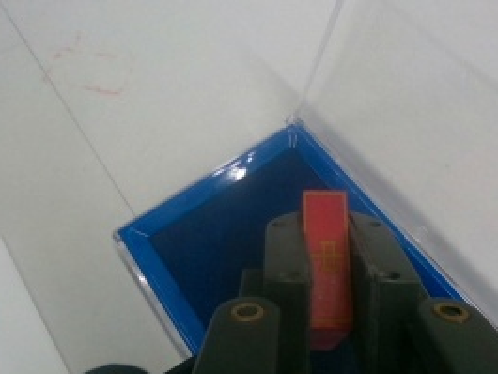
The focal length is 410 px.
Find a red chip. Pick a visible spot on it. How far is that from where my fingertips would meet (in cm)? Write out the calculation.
Where the fingertips would meet: at (319, 248), depth ≈ 11.2 cm
Red chip: at (326, 269), depth ≈ 9.3 cm
Ahead = object depth - fingertip depth = 9.3 - 11.2 = -1.9 cm
Right of the fingertips ≈ 0.0 cm
Down from the fingertips ≈ 0.4 cm
Total distance = √(ahead² + right² + down²) = √((-1.9)² + 0.0² + 0.4²) = 1.9 cm
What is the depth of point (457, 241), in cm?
16.2
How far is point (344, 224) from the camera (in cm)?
10.0
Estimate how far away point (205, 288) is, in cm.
14.0
